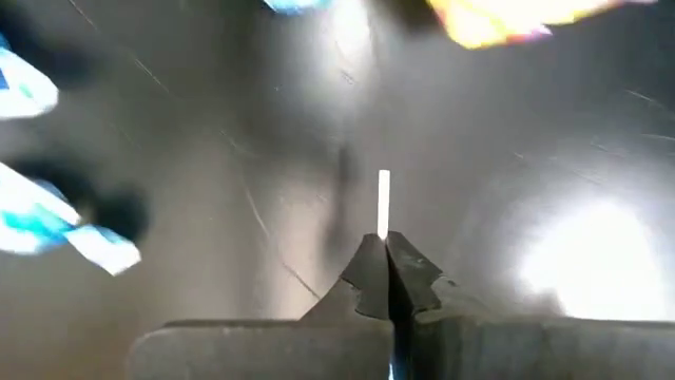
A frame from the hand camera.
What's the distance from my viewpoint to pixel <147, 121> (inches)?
4.1
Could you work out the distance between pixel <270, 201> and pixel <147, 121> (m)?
0.046
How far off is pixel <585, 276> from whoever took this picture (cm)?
19.2
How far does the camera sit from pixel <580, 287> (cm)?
19.5
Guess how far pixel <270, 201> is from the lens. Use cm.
12.4
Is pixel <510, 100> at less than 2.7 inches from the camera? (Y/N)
N.
